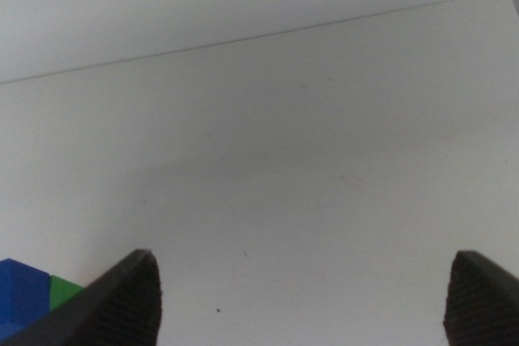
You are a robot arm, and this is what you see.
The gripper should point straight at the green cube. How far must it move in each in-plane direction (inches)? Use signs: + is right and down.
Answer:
-7.8, 7.1
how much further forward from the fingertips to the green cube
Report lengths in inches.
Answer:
10.0
